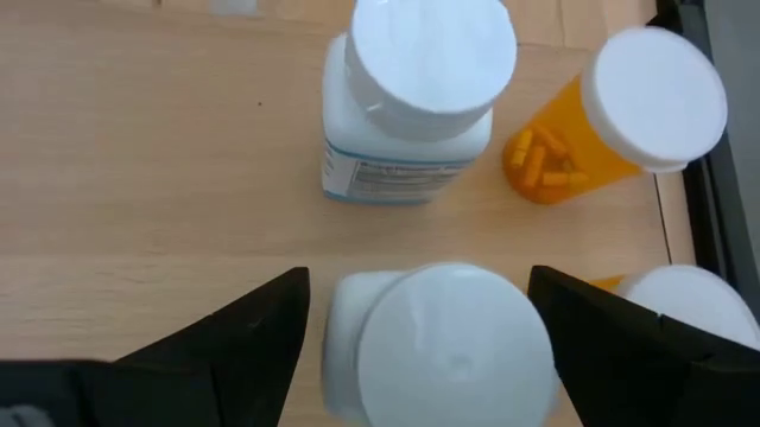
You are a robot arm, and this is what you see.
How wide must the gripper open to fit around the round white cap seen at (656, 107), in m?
0.04 meters or so.
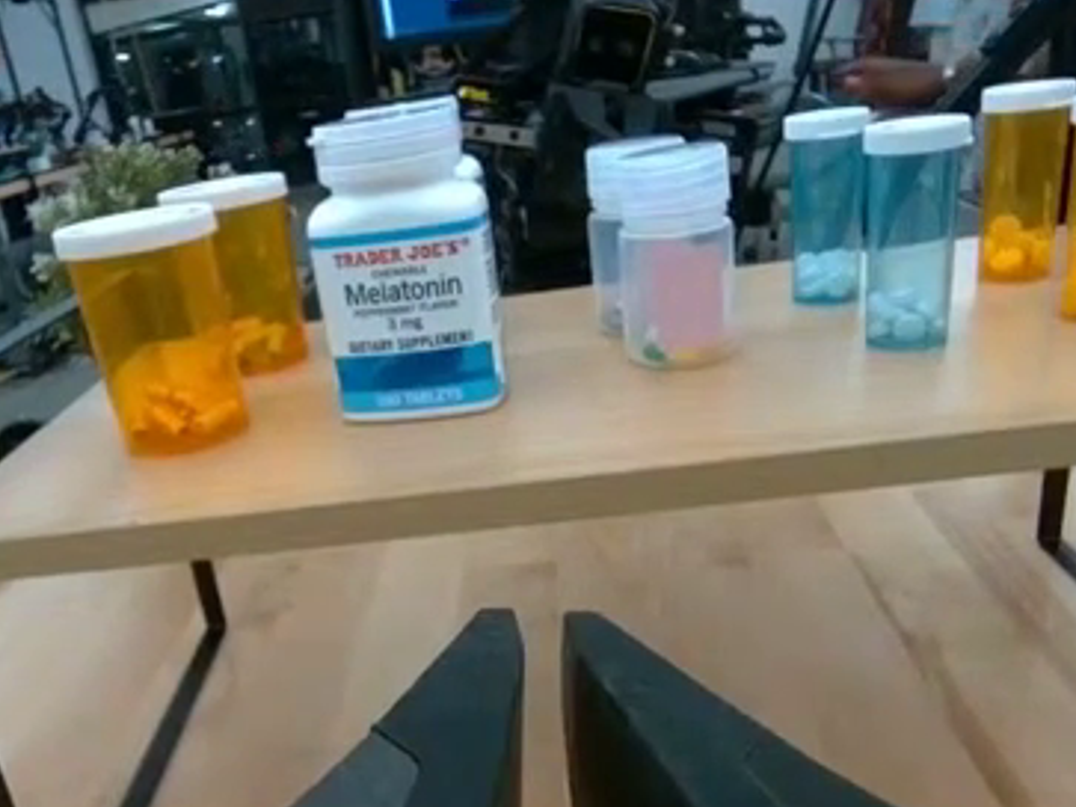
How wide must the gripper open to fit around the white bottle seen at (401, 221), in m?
0.05 meters or so.
